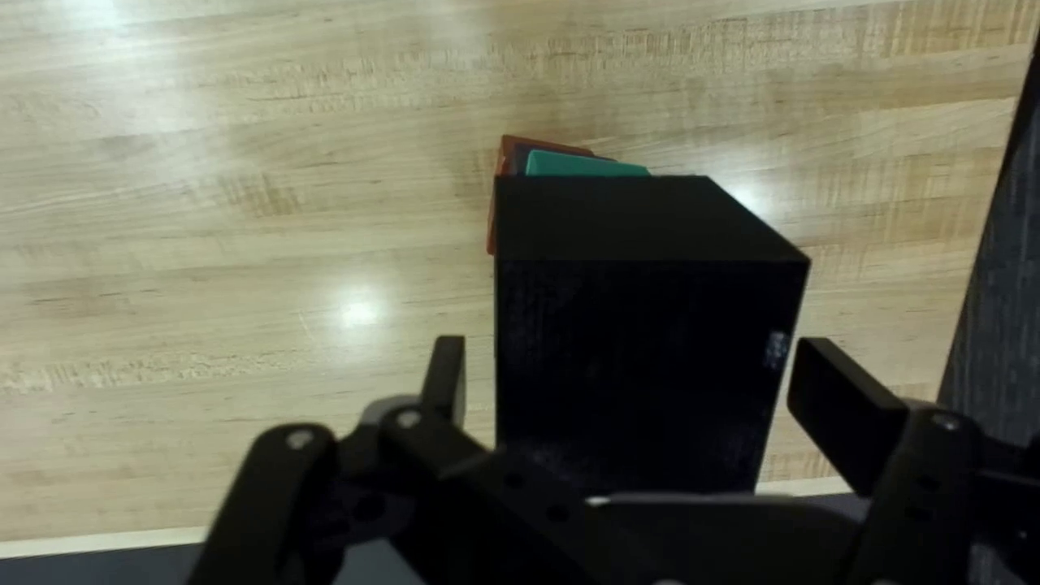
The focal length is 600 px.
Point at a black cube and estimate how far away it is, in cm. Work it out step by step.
Location: (652, 279)
Edges: (496, 335), (790, 335)
Size in the image = 790 - 496 = 294 px
Physical size ≈ 6.6 cm
Depth = focal length * physical size / size in the image = 600 * 6.6 / 294 = 13.5 cm
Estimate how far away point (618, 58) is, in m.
0.302
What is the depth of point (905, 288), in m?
0.359
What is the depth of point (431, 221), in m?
0.340
